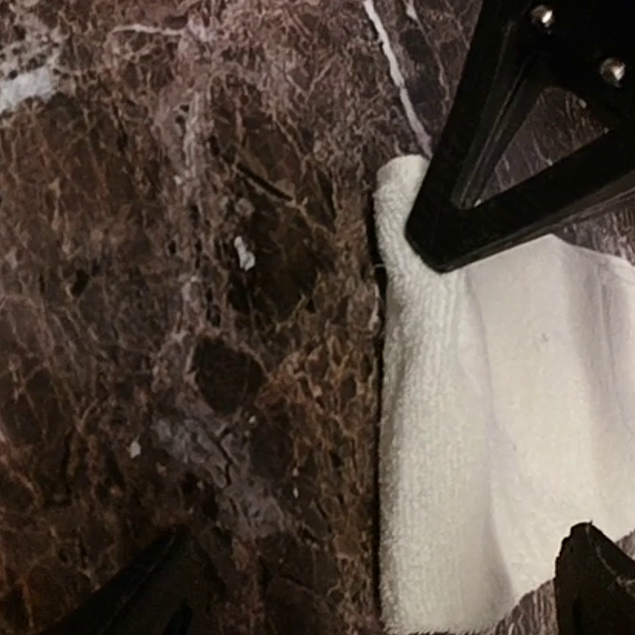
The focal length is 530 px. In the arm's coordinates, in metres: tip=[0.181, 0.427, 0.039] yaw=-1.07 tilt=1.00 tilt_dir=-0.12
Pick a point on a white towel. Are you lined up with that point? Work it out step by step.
White towel: pixel (537, 415)
Where the gripper would land, going straight down: (298, 538)
Gap right in the picture: about 0.087 m
Gap up in the picture: about 0.031 m
Picture right, in the arm's axes = (cos(yaw), sin(yaw)) = (cos(-1.07), sin(-1.07)) = (0.480, -0.877)
Picture up, in the arm's axes = (-sin(yaw), cos(yaw)) = (0.877, 0.480)
Move = gap right * picture right + gap up * picture up = 0.087 * (0.480, -0.877) + 0.031 * (0.877, 0.480) = (0.069, -0.061) m
New position = tip + move = (0.181, 0.427) + (0.069, -0.061) = (0.250, 0.366) m
Length of the move = sqrt(0.069^2 + (-0.061)^2) = 0.092 m
Lined up (within 0.02 m)? 0.092 >= 0.02, so no
